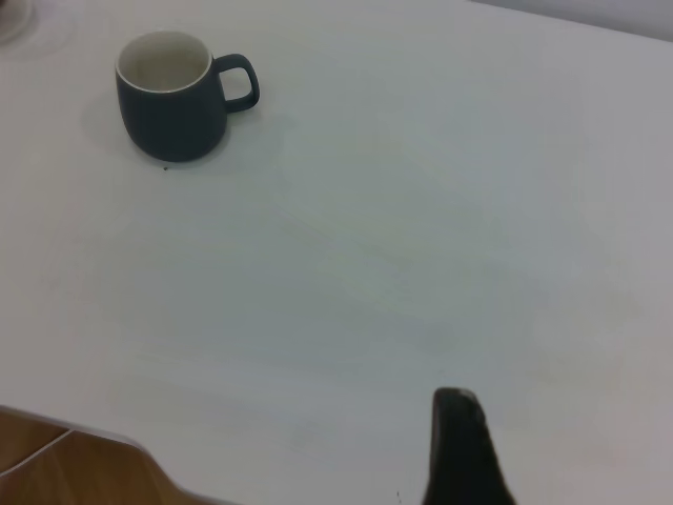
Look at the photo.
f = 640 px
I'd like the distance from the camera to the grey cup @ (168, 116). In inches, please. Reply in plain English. The range from the camera to the grey cup @ (168, 116) is 21.3 inches.
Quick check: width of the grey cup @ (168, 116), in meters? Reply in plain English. From the image, the width of the grey cup @ (168, 116) is estimated at 0.109 meters.
